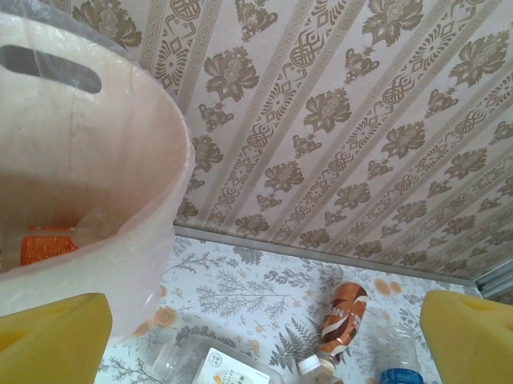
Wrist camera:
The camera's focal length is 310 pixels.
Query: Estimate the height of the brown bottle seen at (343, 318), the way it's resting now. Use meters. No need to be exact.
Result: 0.06 m
